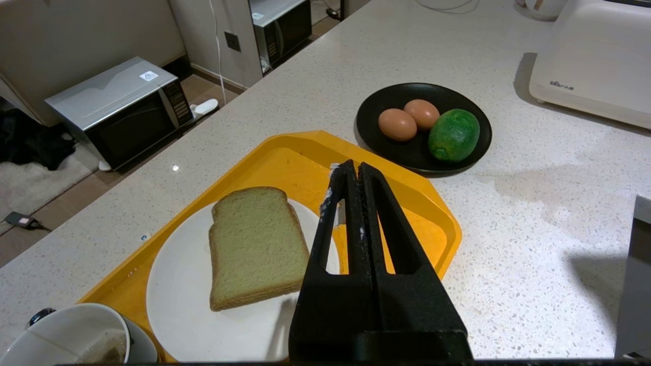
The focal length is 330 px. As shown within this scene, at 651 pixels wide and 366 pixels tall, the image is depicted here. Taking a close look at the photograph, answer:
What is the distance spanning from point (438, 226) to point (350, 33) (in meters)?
0.493

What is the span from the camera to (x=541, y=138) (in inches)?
19.61

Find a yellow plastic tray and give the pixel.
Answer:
(300, 157)

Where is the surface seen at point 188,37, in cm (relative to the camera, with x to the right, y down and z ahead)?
(-78.9, -84.0, 184.1)

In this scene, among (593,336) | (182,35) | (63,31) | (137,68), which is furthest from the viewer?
(182,35)

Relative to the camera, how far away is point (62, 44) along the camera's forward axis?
1.362 m

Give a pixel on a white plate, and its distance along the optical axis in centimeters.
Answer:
(178,305), 32.5 centimeters

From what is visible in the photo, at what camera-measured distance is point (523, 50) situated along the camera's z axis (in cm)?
65.4

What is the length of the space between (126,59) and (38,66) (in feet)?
1.259

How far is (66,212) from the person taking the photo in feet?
4.532

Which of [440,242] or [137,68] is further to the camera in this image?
[137,68]

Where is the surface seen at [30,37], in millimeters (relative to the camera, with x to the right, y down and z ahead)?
(-1155, -577, 1259)

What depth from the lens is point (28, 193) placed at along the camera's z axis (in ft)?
4.708

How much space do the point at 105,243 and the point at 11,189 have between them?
1.558m

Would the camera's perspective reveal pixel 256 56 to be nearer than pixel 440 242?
No

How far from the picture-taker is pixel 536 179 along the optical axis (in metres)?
0.449

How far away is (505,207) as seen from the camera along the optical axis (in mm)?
420

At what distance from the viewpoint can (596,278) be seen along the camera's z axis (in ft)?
1.183

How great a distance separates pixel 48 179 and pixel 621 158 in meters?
1.984
